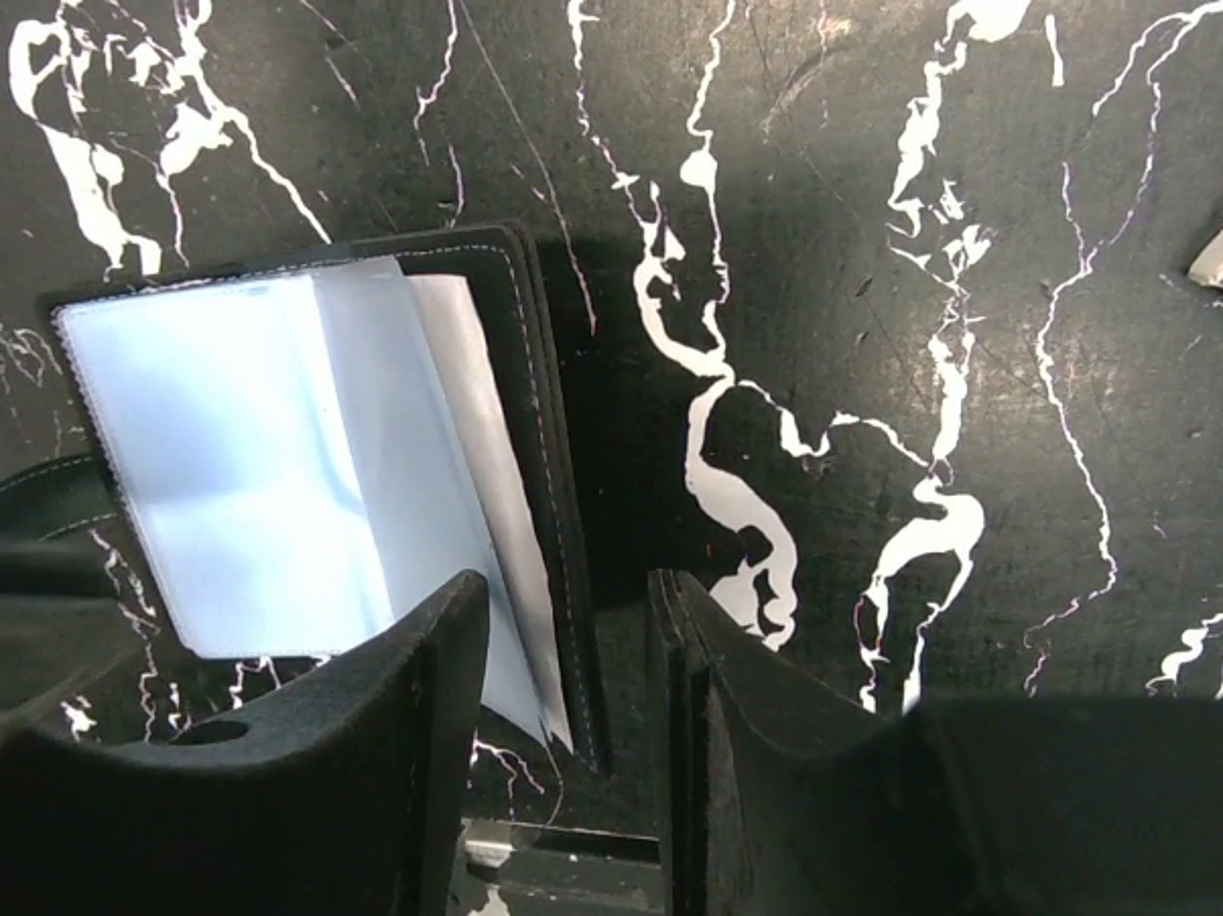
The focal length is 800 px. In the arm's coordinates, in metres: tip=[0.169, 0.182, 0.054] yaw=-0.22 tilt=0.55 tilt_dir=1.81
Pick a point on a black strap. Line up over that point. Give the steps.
Black strap: at (53, 498)
Where the gripper would land: (570, 576)
Offset right in the picture ~ -0.150 m
Offset up in the picture ~ -0.010 m, after correcting for the viewing angle (in raw pixels, the point is above the landing spot)
Picture right, in the arm's axes = (cos(yaw), sin(yaw)) = (cos(-0.22), sin(-0.22)) = (0.976, -0.218)
Picture up, in the arm's axes = (-sin(yaw), cos(yaw)) = (0.218, 0.976)
Move = offset right * picture right + offset up * picture up = -0.150 * (0.976, -0.218) + (-0.010) * (0.218, 0.976) = (-0.149, 0.023) m
Goal = tip + move = (0.169, 0.182) + (-0.149, 0.023) = (0.020, 0.205) m
Distance to move = sqrt((-0.149)**2 + 0.023**2) = 0.151 m
Lined up before moving (within 0.02 m)? 0.151 >= 0.02, so no
